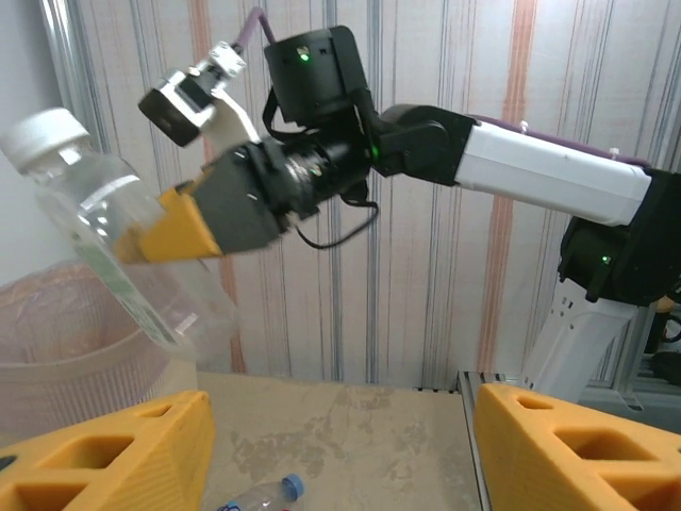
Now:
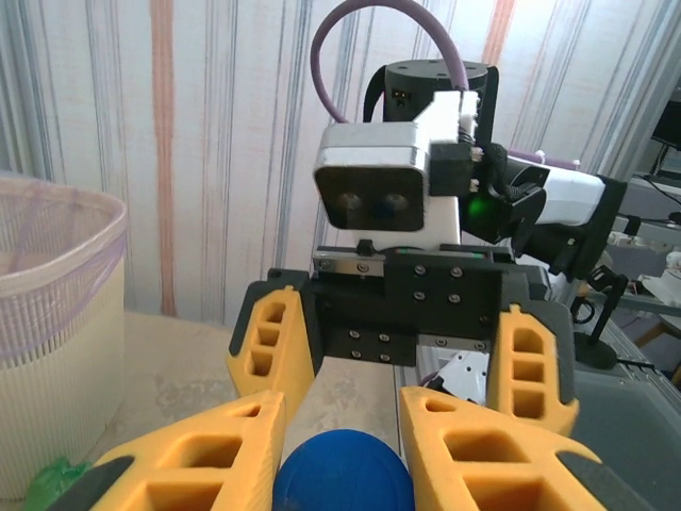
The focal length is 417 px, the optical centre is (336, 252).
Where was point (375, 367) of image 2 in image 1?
[444, 408]
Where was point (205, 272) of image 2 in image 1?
[269, 327]
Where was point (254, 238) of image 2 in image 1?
[310, 290]
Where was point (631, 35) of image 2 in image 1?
[663, 39]
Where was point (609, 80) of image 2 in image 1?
[647, 86]
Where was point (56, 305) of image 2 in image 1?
[137, 374]
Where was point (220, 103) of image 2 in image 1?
hidden
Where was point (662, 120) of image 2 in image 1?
out of view
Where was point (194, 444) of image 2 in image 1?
on the gripper
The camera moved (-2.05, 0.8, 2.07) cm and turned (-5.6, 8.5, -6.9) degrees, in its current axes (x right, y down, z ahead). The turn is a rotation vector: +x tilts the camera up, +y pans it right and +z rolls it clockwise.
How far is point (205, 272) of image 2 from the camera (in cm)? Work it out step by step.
In image 1: (269, 327)
Lens distortion: small
Corrected for the turn = (269, 327) rotated by (5.6, -8.5, 6.9) degrees = (198, 275)
Disparity in x = 198 - 205 = -7 px, too small to triangulate
Depth: about 84.3 cm
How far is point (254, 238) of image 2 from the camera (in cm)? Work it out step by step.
In image 1: (310, 290)
Lens distortion: small
Corrected for the turn = (310, 290) rotated by (5.6, -8.5, 6.9) degrees = (245, 242)
Disparity in x = 245 - 254 = -9 px, too small to triangulate
Depth: about 80.5 cm
